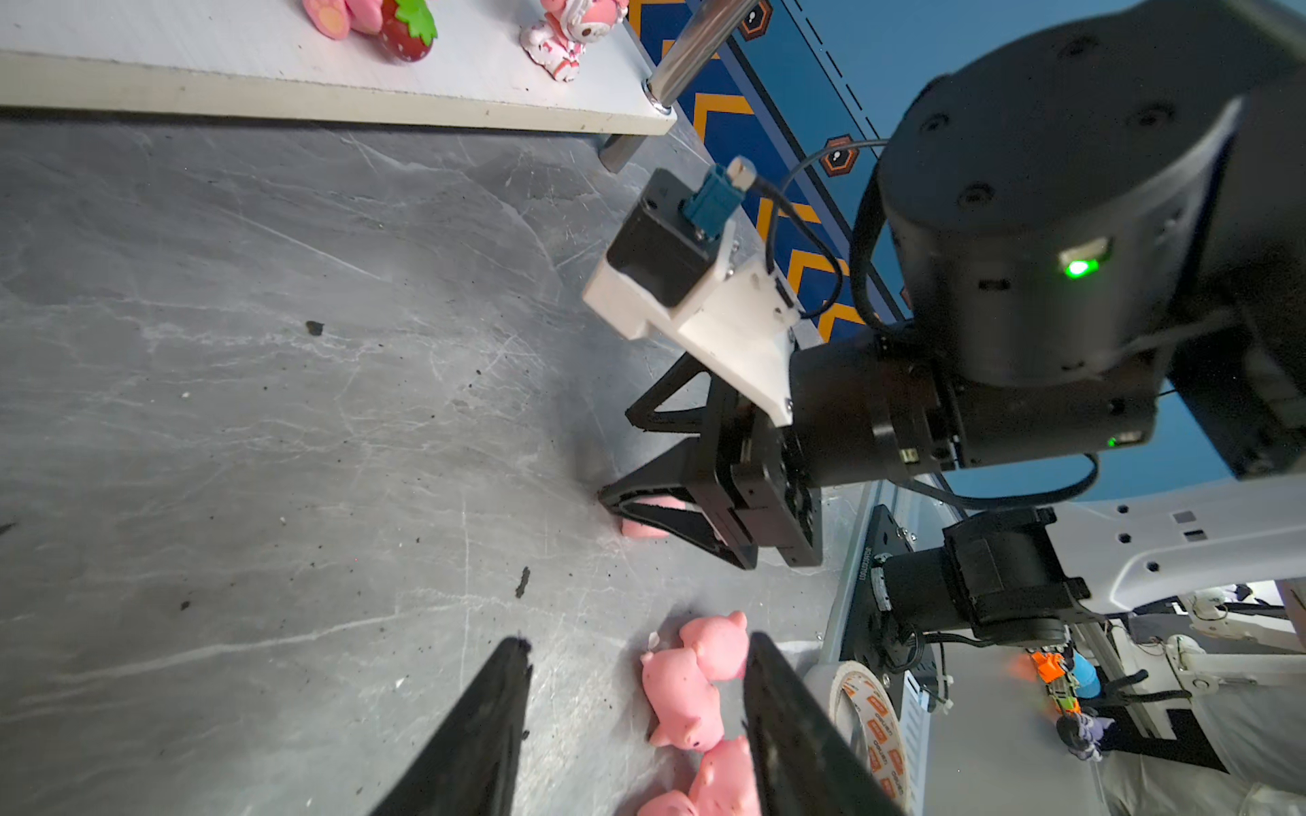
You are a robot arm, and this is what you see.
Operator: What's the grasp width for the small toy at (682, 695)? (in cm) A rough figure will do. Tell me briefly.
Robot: Best guess: 3 cm.
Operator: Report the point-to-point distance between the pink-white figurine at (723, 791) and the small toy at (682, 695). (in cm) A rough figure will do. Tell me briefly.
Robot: ~4 cm
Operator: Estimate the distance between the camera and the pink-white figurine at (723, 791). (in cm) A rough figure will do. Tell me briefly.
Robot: 21 cm from the camera.
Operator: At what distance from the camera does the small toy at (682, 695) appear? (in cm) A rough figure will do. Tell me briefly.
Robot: I'd say 22 cm.
